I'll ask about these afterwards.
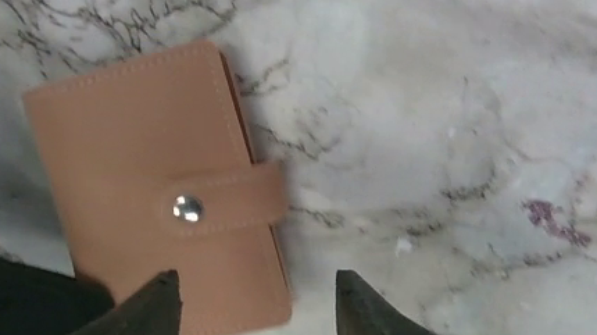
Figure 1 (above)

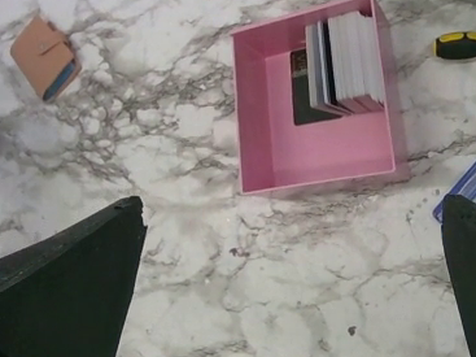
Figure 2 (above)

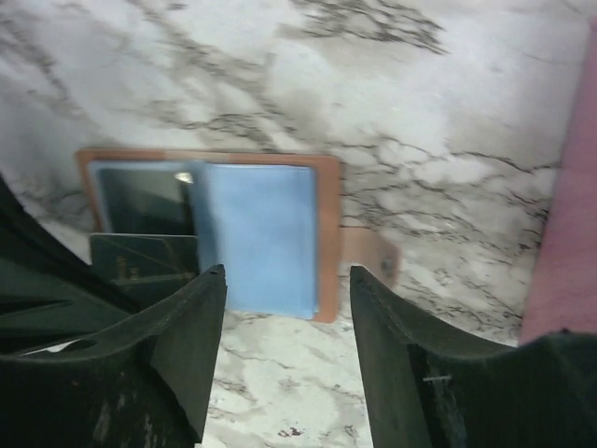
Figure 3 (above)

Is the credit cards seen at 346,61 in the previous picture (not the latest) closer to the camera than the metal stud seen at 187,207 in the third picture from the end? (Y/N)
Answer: N.
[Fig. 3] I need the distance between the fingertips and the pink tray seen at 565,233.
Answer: 13.0 cm.
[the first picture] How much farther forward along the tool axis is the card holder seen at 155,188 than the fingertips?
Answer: 4.8 cm.
